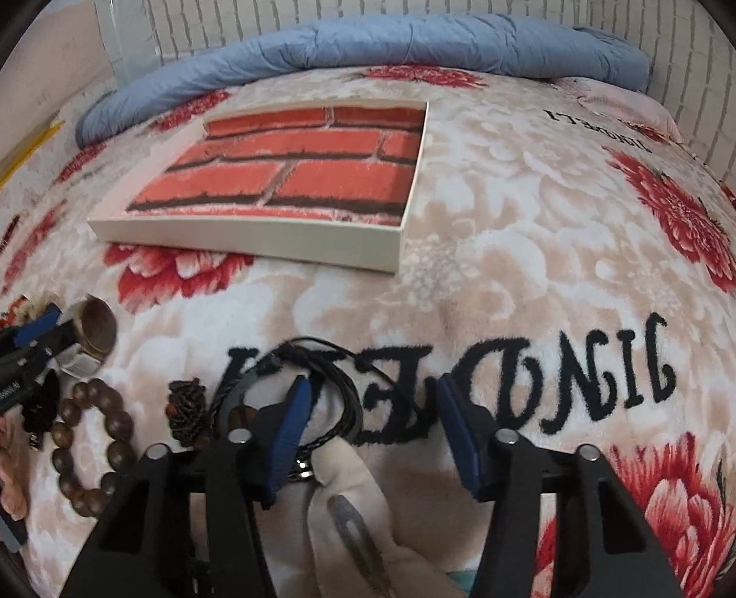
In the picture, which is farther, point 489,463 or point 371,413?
point 371,413

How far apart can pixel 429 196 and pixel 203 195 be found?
209 mm

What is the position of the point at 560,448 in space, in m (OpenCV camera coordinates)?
(0.087, 0.068, 0.100)

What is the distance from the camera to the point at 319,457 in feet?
0.352

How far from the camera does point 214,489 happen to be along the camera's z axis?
5.3 cm

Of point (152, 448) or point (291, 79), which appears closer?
point (152, 448)

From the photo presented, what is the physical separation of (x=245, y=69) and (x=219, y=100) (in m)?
0.140

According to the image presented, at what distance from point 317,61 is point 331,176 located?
0.608 m

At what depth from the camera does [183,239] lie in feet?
0.619

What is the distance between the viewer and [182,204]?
0.781 ft

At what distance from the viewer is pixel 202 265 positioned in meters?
0.189

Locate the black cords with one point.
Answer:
[323, 400]

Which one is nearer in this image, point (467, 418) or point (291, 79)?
point (467, 418)

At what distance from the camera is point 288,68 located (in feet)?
1.917

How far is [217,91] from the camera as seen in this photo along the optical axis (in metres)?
0.591

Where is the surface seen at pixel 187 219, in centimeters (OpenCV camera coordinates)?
(-12.3, -5.4, 16.8)

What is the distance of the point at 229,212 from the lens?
0.720ft
